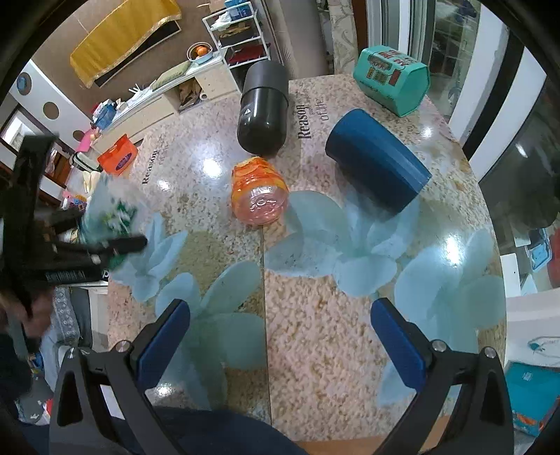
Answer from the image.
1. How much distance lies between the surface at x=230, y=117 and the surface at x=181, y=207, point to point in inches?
7 inches
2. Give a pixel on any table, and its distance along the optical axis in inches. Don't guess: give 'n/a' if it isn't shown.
x=315, y=333, 8 inches
